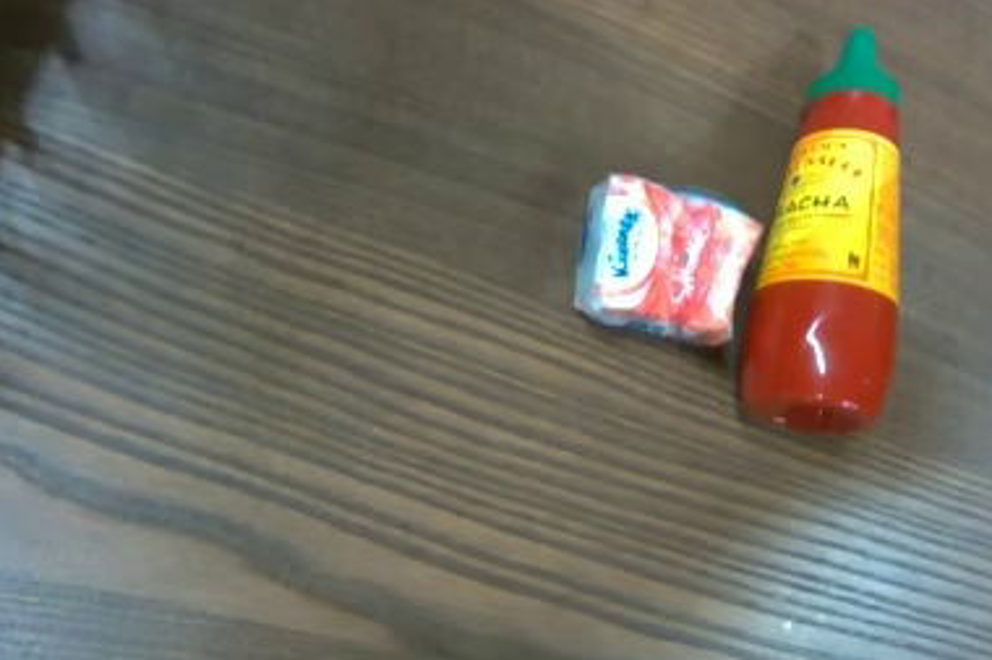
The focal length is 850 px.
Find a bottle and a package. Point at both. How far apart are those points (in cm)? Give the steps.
Bottle: pixel (821, 332), depth ≈ 33.4 cm
Package: pixel (672, 241), depth ≈ 33.5 cm
Difference in the image plane ≈ 6.9 cm
Depth difference = 33.5 - 33.4 = 0.1 cm
Distance = √(difference in the image plane² + depth difference²) = √(6.9² + 0.1²) = 6.9 cm
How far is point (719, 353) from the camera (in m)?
0.376
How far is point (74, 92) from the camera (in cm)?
29.5
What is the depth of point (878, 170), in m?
0.347
